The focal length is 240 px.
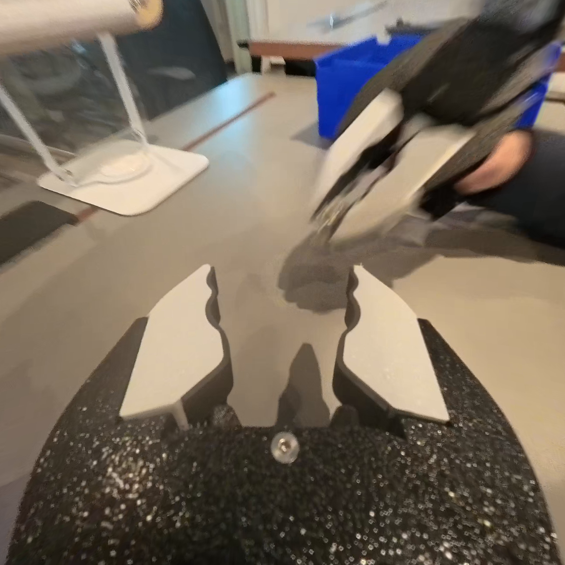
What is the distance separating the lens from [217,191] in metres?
0.332

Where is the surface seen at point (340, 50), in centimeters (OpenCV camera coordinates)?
(9.3, -37.2, 38.0)

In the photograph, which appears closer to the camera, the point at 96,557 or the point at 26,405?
the point at 96,557

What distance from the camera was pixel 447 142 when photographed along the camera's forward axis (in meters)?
0.140

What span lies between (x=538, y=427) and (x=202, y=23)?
1541 millimetres

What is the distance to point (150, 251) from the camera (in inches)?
10.43

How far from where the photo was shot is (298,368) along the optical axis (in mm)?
179

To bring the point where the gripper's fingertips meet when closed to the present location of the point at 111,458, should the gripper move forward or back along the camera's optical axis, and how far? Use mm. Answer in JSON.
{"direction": "back", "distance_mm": 93}

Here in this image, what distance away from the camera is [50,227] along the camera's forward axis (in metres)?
0.298

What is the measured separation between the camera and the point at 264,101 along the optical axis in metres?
0.560

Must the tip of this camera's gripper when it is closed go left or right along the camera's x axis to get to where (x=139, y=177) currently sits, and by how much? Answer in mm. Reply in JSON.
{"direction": "left", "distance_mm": 215}

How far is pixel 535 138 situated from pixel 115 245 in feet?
1.341

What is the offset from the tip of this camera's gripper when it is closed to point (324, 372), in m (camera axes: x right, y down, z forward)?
(0.030, 0.076, 0.032)

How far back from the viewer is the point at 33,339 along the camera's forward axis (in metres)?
0.203

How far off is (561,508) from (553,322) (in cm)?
13.0

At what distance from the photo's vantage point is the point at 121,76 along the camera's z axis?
335 millimetres

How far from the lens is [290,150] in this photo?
39.9 centimetres

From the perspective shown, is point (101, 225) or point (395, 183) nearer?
point (395, 183)

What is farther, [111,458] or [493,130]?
[493,130]

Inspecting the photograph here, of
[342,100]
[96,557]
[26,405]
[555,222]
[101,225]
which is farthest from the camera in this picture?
[342,100]

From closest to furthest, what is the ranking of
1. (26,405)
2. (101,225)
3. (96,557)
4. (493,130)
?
(96,557) < (493,130) < (26,405) < (101,225)

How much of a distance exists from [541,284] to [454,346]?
117mm

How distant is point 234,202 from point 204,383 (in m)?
0.284

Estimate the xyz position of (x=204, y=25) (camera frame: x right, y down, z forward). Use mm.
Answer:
(-333, -1094, 1008)

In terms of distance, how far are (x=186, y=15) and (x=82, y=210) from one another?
116.6 cm

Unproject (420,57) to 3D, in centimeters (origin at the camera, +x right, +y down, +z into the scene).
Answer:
(8.8, -14.4, 15.2)

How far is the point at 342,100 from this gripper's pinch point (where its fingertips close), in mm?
356
